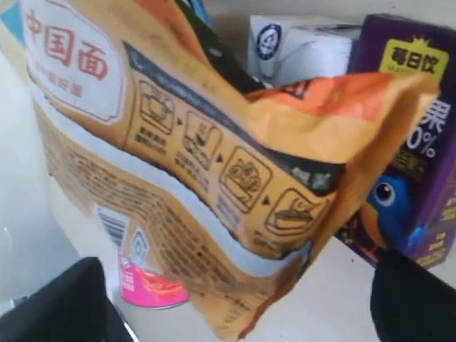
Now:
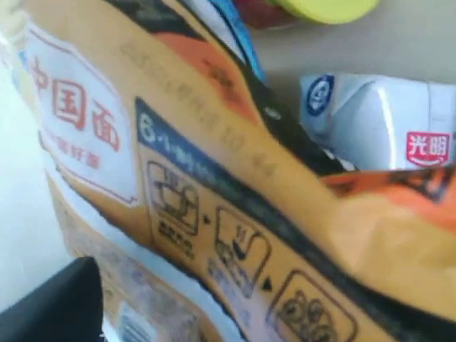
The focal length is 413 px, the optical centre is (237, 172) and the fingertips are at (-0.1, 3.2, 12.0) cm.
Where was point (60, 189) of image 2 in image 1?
[47, 114]
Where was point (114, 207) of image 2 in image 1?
[95, 125]
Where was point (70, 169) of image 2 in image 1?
[57, 96]
